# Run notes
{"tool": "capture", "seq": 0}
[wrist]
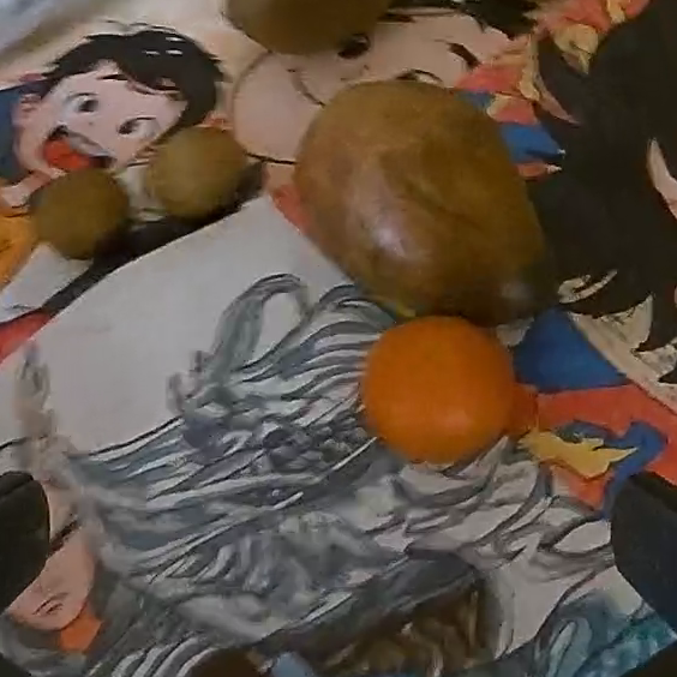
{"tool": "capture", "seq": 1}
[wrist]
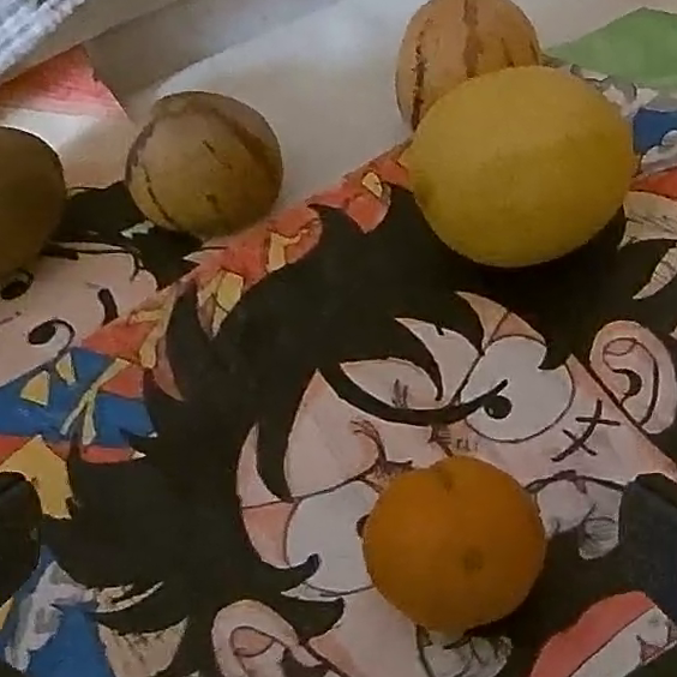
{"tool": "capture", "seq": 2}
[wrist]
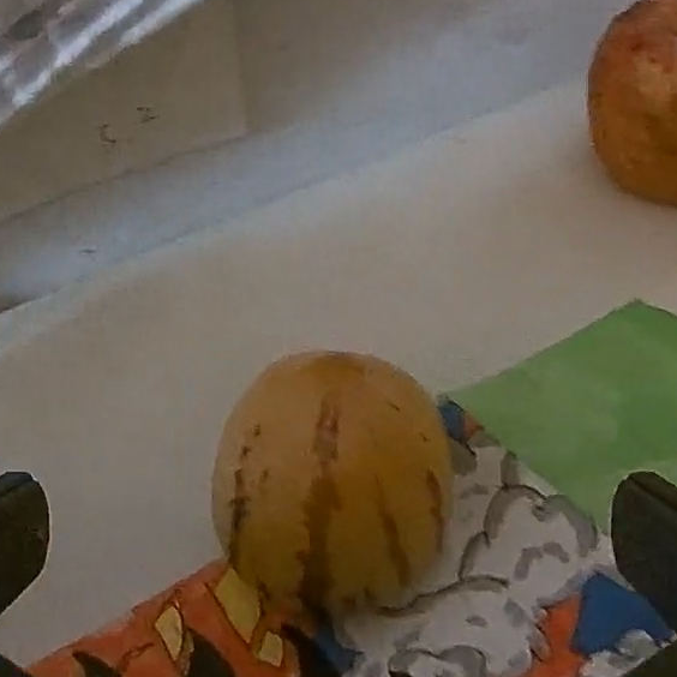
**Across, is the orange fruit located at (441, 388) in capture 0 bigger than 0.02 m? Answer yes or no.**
Yes.

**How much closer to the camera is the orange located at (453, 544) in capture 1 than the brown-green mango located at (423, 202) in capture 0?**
0.03 m.

